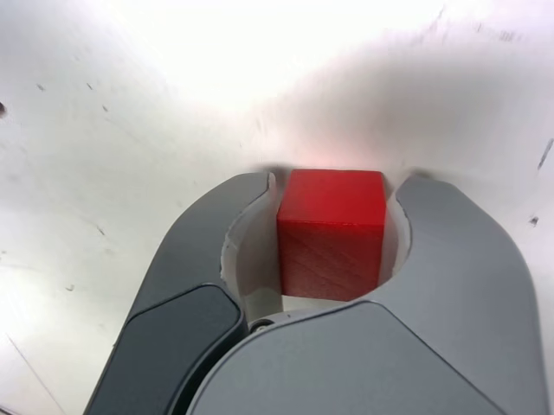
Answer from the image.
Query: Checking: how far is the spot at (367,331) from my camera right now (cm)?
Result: 5.9
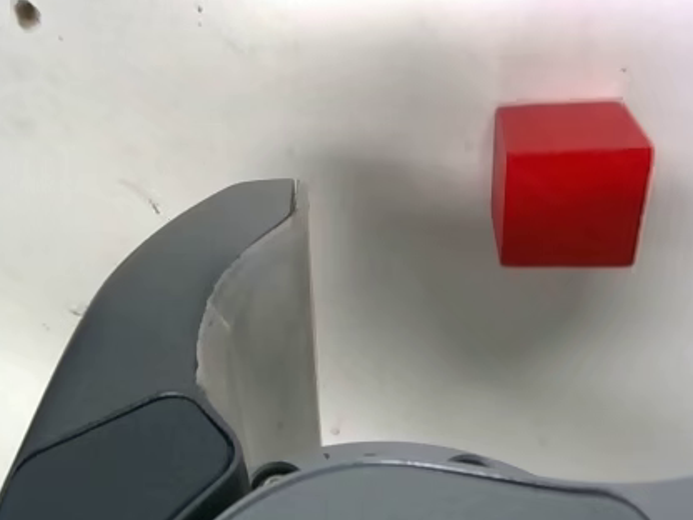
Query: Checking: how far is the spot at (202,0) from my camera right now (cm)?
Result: 21.4
